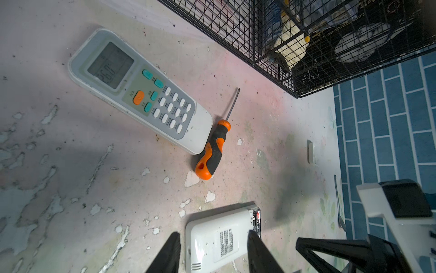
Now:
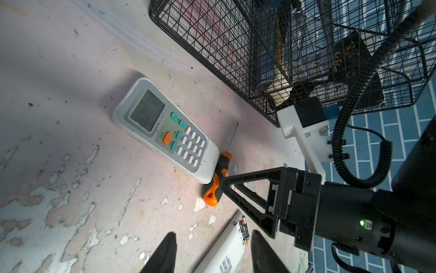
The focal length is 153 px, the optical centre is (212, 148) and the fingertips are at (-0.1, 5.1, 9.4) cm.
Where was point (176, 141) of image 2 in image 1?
[151, 102]
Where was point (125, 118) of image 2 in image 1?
[81, 72]
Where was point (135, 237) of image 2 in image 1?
[109, 208]
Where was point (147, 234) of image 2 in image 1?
[124, 206]
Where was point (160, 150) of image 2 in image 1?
[130, 111]
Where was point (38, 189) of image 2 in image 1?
out of view
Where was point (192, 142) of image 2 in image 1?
[174, 105]
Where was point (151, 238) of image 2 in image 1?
[130, 211]
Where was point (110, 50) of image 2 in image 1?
[65, 2]
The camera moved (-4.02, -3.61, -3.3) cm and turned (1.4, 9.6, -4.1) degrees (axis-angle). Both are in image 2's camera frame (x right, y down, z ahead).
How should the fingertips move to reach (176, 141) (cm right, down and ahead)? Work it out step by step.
Same point in image 1: (151, 102)
Lens distortion: small
Without the rotation = (151, 102) rotated by (-1.4, -9.6, 4.1) degrees = (123, 97)
Shift in x = 123 - 176 = -53 px
Pixels from centre = 123 - 212 = -89 px
Depth = (focal length * move right - pixels from centre * move ahead) / shift = (153 * (-4.02) - (-89) * (-3.3)) / (-53) = (-615.06 - 293.7) / (-53) = -908.76 / (-53) = 17.1 cm
Right of the camera = (x - centre x) * depth / focal length = (176 - 212) * 17.1 / 153 = -4.0 cm
Down from the camera = (y - centre y) * depth / focal length = (141 - 148) * 17.1 / 153 = -0.8 cm
From the fingertips = (right, down, depth) - fingertips = (-4.0, -0.8, 17.1) - (-0.1, 5.1, 9.4) = (-3.9, -5.9, 7.7) cm
If I closed now, would that point be between the fingertips? no
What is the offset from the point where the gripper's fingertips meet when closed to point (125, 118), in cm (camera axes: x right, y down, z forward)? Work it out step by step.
Same point in image 1: (81, 72)
Lens distortion: small
Without the rotation = (81, 72) rotated by (-1.4, -9.6, 4.1) degrees = (38, 52)
Shift in x = 38 - 125 = -87 px
Pixels from centre = 38 - 212 = -174 px
Depth = (focal length * move right - pixels from centre * move ahead) / shift = (153 * (-4.02) - (-174) * (-3.3)) / (-87) = (-615.06 - 574.2) / (-87) = -1189.26 / (-87) = 13.7 cm
Right of the camera ≈ -7.7 cm
Down from the camera ≈ -2.5 cm
From the fingertips = (right, down, depth) - fingertips = (-7.7, -2.5, 13.7) - (-0.1, 5.1, 9.4) = (-7.6, -7.6, 4.3) cm
If I closed now, would that point be between the fingertips? no
